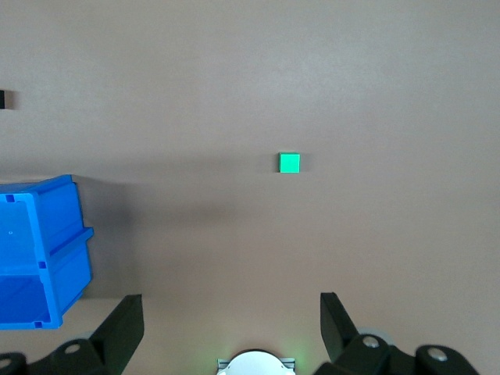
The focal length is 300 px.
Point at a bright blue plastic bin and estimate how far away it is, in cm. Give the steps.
Position in the image: (44, 234)
Edges: (46, 180), (46, 327)
Size in pixels = 327 − 180 = 147 px
Physical size ≈ 26.0 cm
Depth = focal length × physical size / size in pixels = 300 × 26.0 / 147 = 53.1 cm
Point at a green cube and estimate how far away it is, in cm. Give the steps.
Position in the image: (289, 159)
Edges: (289, 152), (289, 173)
Size in pixels = 173 − 152 = 21 px
Physical size ≈ 3.8 cm
Depth = focal length × physical size / size in pixels = 300 × 3.8 / 21 = 54.3 cm
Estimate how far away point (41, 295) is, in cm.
59.2
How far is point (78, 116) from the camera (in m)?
0.583
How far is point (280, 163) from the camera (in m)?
0.575
